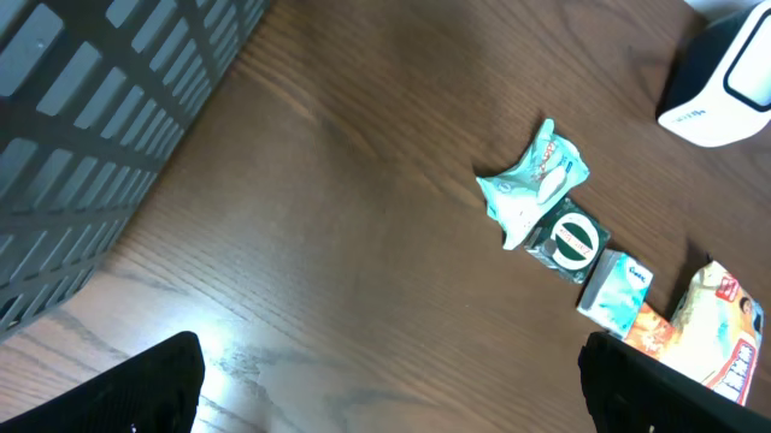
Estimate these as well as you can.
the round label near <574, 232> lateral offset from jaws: 18 centimetres right
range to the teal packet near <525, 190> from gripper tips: 30 centimetres
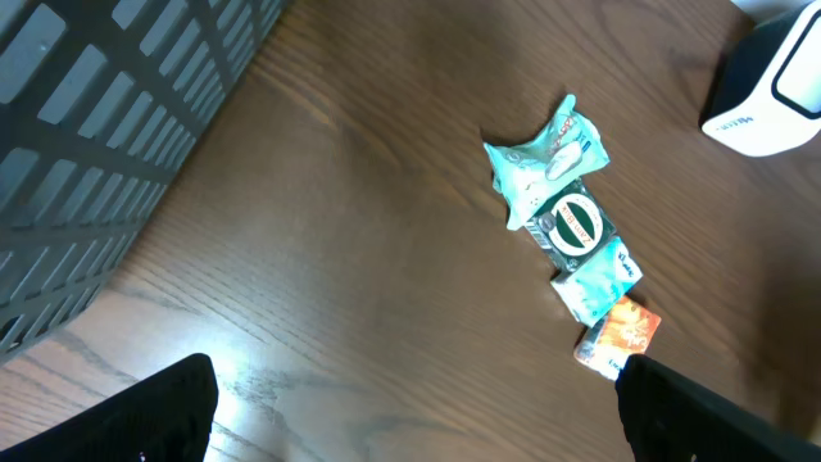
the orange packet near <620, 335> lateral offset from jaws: 19 centimetres right
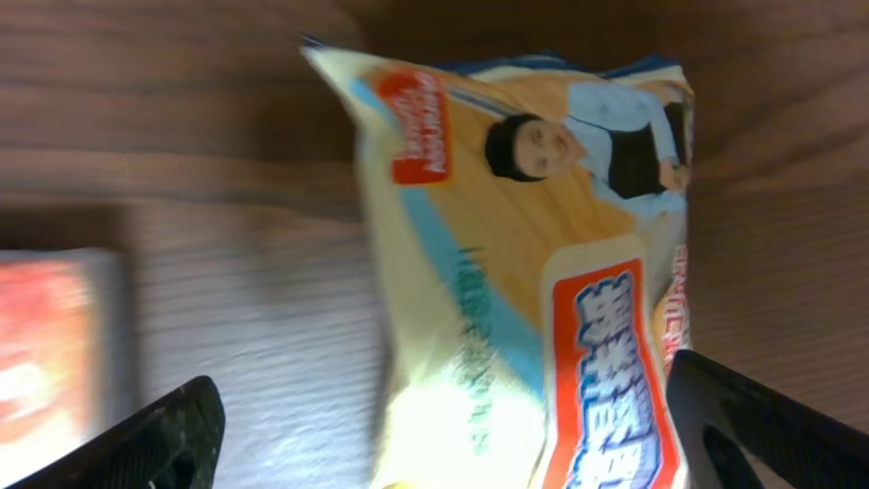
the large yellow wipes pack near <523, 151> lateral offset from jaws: 2 centimetres right
